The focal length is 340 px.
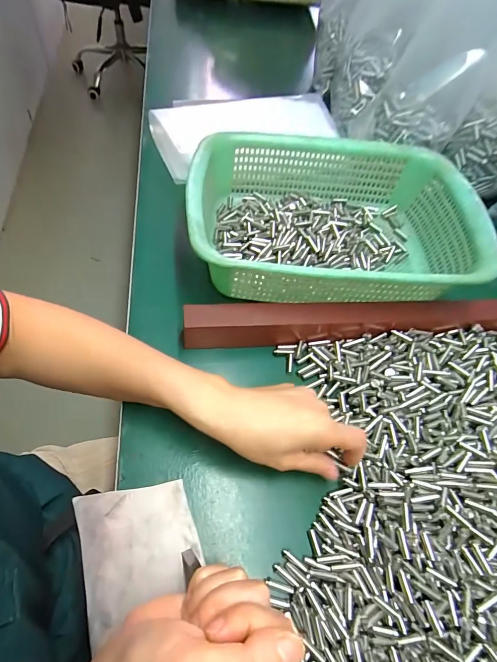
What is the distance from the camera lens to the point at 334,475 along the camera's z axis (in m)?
0.27

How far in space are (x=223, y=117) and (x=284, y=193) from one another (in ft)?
0.62

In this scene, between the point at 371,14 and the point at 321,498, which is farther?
the point at 371,14

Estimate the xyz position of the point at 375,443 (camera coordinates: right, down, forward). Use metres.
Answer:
(0.109, 0.101, 0.297)

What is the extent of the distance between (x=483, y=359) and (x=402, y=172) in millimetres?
248

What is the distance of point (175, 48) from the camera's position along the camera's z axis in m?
0.87

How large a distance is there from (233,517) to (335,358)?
0.18m

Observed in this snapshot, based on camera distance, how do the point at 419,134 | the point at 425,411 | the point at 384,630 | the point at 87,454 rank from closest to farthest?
the point at 384,630 → the point at 425,411 → the point at 87,454 → the point at 419,134

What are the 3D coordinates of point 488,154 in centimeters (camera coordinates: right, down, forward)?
(30.2, -21.6, 50.1)

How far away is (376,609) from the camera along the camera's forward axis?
0.733 feet

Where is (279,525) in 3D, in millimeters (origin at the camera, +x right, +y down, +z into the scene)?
(24, 155, 253)

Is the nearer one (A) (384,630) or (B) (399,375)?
(A) (384,630)

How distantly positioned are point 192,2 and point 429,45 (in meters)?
0.60

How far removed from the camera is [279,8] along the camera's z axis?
0.88 m

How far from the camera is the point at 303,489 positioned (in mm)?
273

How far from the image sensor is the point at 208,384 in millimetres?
256

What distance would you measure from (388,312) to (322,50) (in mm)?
542

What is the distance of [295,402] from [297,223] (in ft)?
0.79

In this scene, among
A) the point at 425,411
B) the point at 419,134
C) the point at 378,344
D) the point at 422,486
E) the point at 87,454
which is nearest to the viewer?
the point at 422,486

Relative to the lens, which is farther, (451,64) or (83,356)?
(451,64)

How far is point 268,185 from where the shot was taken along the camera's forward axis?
47.4 centimetres

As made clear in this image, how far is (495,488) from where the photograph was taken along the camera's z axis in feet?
0.92

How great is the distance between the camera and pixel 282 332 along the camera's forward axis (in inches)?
13.40
